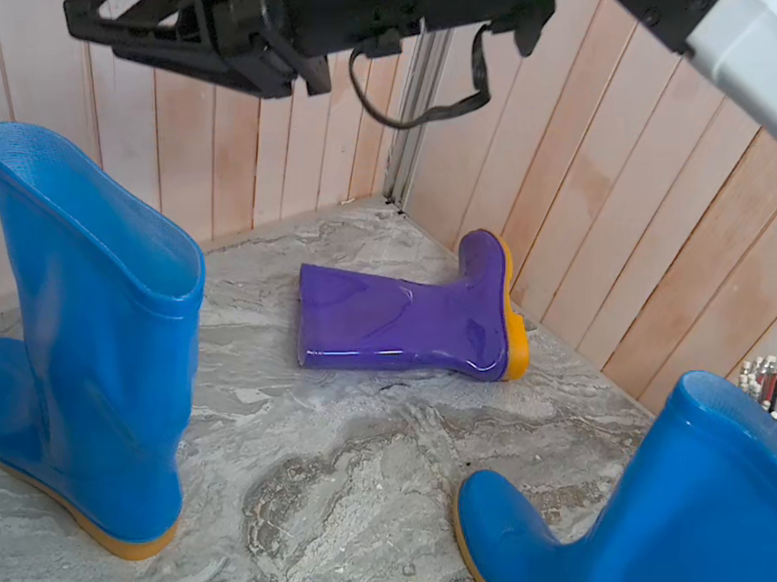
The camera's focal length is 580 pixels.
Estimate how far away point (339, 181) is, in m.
0.90
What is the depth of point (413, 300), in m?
0.71
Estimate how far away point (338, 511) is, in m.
0.54
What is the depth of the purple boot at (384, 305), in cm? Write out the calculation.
Physical size ≈ 25.1 cm
Opposite edges: (302, 305), (510, 305)
Size in the image = 510 - 302 = 208 px
Depth = focal length * physical size / size in the image = 580 * 25.1 / 208 = 70.0 cm
